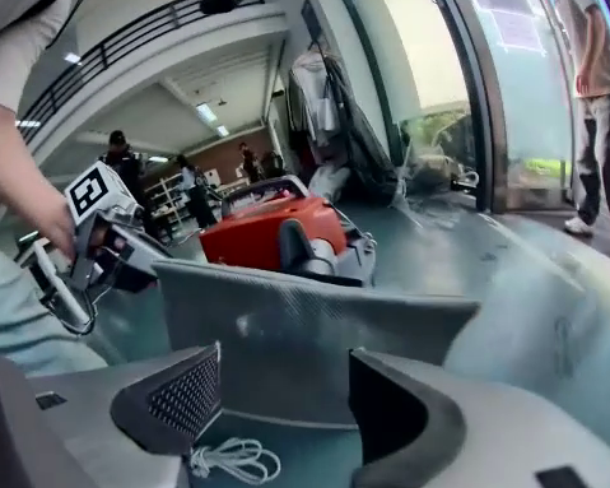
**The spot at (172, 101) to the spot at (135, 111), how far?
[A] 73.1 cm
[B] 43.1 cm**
A

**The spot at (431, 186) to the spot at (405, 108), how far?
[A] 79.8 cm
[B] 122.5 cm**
A

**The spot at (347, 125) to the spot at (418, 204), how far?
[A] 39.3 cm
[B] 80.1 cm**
B

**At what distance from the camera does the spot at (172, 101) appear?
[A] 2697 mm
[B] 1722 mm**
A

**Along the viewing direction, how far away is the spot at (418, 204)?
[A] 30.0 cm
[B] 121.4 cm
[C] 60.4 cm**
B

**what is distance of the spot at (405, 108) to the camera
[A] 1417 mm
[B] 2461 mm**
A

